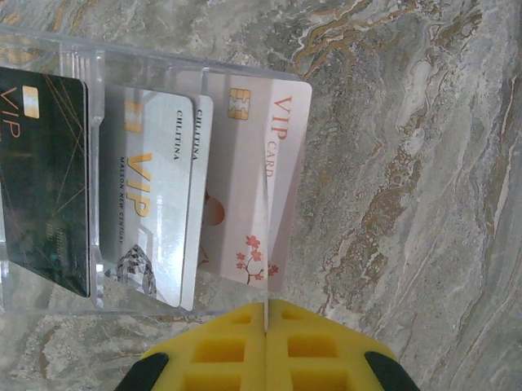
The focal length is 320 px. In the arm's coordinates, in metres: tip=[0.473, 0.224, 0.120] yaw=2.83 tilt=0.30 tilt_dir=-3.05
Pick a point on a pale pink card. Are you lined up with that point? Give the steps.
Pale pink card: at (253, 163)
Going straight down, the gripper lands at: (216, 204)
Error right in the picture: about 0.005 m
Error up in the picture: about 0.039 m
Picture right, in the arm's axes = (cos(yaw), sin(yaw)) = (cos(2.83), sin(2.83)) = (-0.952, 0.307)
Picture up, in the arm's axes = (-sin(yaw), cos(yaw)) = (-0.307, -0.952)
Move = error right * picture right + error up * picture up = 0.005 * (-0.952, 0.307) + 0.039 * (-0.307, -0.952) = (-0.017, -0.036) m
Target = tip + move = (0.473, 0.224) + (-0.017, -0.036) = (0.456, 0.188) m
Length of the move = sqrt((-0.017)^2 + (-0.036)^2) = 0.040 m
Lined up (within 0.02 m)? 0.040 >= 0.02, so no
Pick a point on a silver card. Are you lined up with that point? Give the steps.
Silver card: at (155, 204)
Going straight down, the gripper lands at: (216, 204)
Error right in the picture: about -0.029 m
Error up in the picture: about 0.025 m
Picture right, in the arm's axes = (cos(yaw), sin(yaw)) = (cos(2.83), sin(2.83)) = (-0.952, 0.307)
Picture up, in the arm's axes = (-sin(yaw), cos(yaw)) = (-0.307, -0.952)
Move = error right * picture right + error up * picture up = -0.029 * (-0.952, 0.307) + 0.025 * (-0.307, -0.952) = (0.020, -0.033) m
Target = tip + move = (0.473, 0.224) + (0.020, -0.033) = (0.493, 0.191) m
Length of the move = sqrt(0.020^2 + (-0.033)^2) = 0.039 m
Lined up (within 0.02 m)? 0.039 >= 0.02, so no
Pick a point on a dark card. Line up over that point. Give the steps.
Dark card: at (44, 179)
Going straight down, the gripper lands at: (216, 204)
Error right in the picture: about -0.067 m
Error up in the picture: about 0.034 m
Picture right, in the arm's axes = (cos(yaw), sin(yaw)) = (cos(2.83), sin(2.83)) = (-0.952, 0.307)
Picture up, in the arm's axes = (-sin(yaw), cos(yaw)) = (-0.307, -0.952)
Move = error right * picture right + error up * picture up = -0.067 * (-0.952, 0.307) + 0.034 * (-0.307, -0.952) = (0.053, -0.053) m
Target = tip + move = (0.473, 0.224) + (0.053, -0.053) = (0.526, 0.171) m
Length of the move = sqrt(0.053^2 + (-0.053)^2) = 0.075 m
Already lined up (within 0.02 m)? 0.075 >= 0.02, so no
